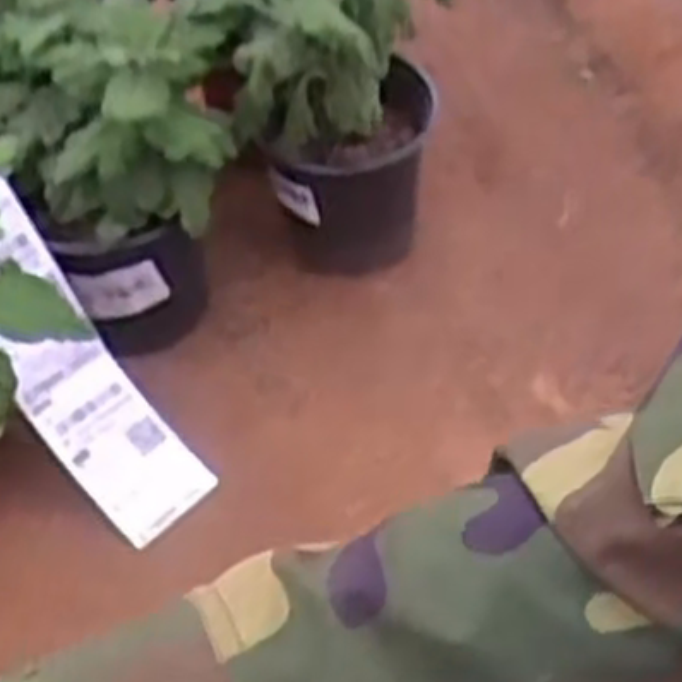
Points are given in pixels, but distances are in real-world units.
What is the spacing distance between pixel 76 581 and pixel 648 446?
2.204 feet

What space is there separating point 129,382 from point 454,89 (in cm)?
49.2

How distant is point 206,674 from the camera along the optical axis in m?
0.382

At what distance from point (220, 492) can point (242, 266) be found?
23.7 cm

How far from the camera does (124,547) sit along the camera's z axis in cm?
98.8

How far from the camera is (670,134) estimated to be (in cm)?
117.8

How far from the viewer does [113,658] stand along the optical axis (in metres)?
0.391

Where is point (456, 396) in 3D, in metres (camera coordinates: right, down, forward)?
(0.099, 0.047, 1.073)

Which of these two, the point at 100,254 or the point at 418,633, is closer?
the point at 418,633

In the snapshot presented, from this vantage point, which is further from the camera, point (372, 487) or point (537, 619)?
point (372, 487)

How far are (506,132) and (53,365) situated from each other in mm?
512

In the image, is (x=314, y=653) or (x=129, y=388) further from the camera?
(x=129, y=388)

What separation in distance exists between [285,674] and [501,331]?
757 mm

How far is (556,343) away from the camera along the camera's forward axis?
1.097m

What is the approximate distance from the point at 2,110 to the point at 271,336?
283 millimetres

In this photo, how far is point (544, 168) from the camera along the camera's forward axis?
1198mm

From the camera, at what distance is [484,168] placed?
1.229m

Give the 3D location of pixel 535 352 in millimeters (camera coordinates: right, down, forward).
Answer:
(170, 10, 1095)

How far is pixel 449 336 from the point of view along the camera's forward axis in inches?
43.61

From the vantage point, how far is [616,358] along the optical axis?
1077 millimetres

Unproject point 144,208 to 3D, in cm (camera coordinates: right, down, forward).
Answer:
(-14.6, -10.1, 98.4)
